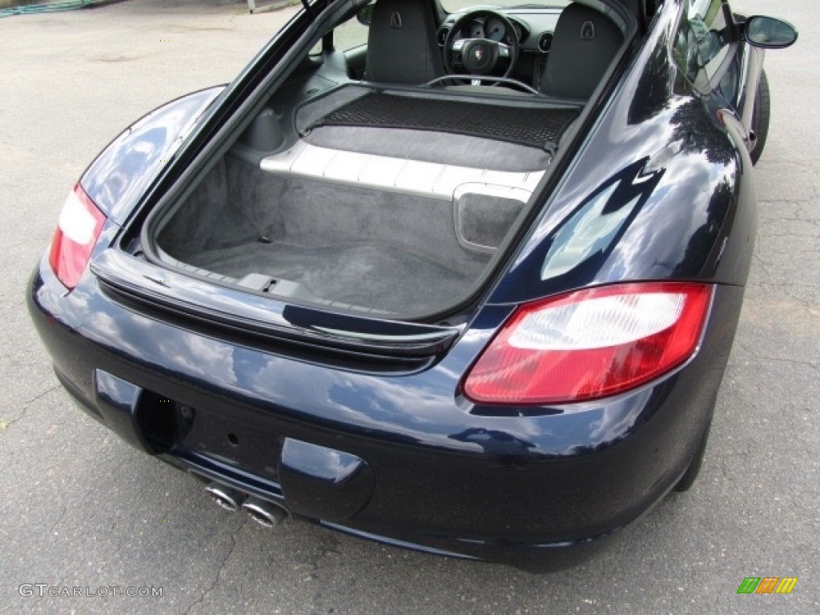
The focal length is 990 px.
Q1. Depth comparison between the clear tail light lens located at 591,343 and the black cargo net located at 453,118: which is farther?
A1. the black cargo net

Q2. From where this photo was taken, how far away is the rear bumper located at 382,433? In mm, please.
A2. 2108 millimeters

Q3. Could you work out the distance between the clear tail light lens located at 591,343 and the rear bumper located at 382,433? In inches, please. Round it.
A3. 19 inches

